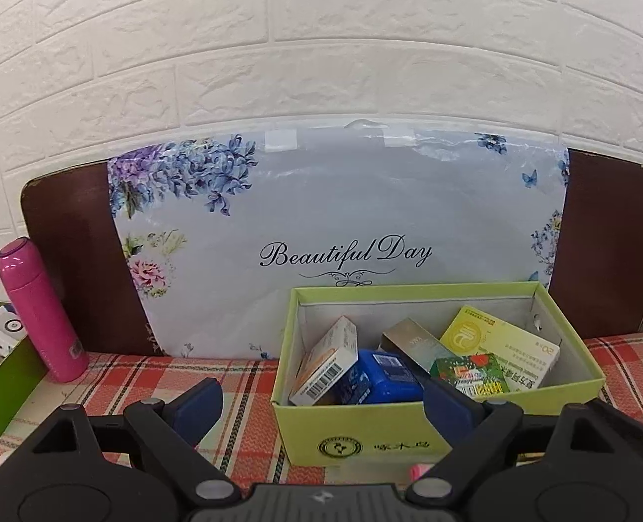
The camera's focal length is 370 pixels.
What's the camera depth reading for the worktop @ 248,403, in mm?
357 millimetres
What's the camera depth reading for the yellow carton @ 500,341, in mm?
324 millimetres
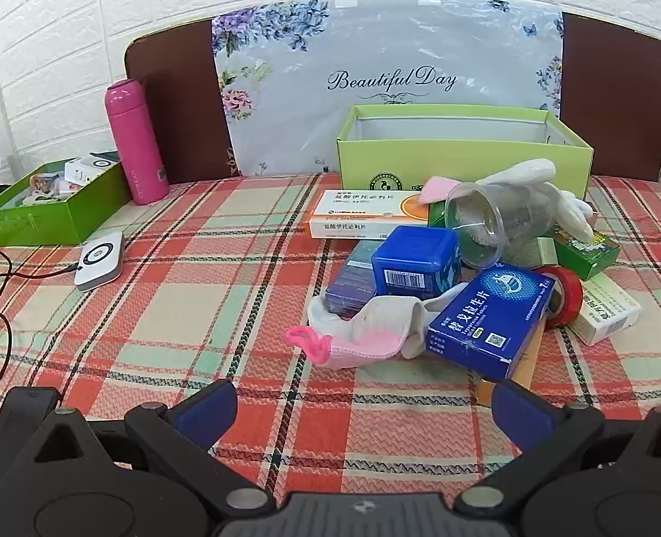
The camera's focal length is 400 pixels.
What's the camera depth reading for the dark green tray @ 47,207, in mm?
459 millimetres
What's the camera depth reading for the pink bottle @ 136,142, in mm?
529 millimetres
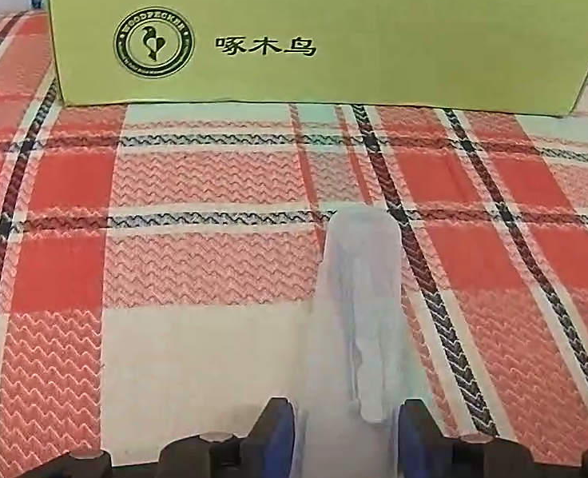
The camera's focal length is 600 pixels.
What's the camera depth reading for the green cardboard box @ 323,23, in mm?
256 millimetres
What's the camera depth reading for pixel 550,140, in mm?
296 millimetres
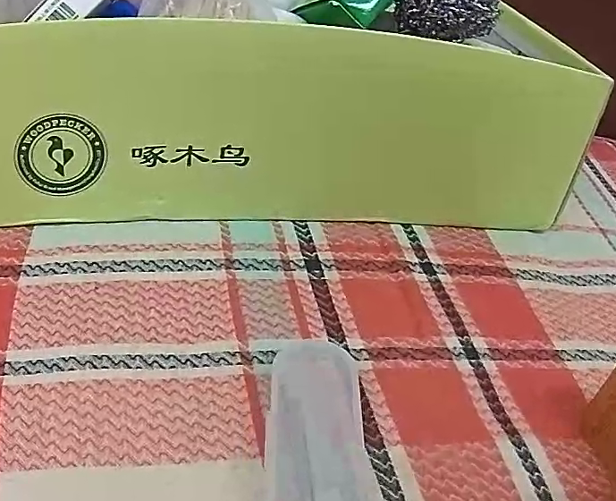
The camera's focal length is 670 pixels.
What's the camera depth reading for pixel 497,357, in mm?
240 millimetres
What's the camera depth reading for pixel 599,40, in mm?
441 millimetres
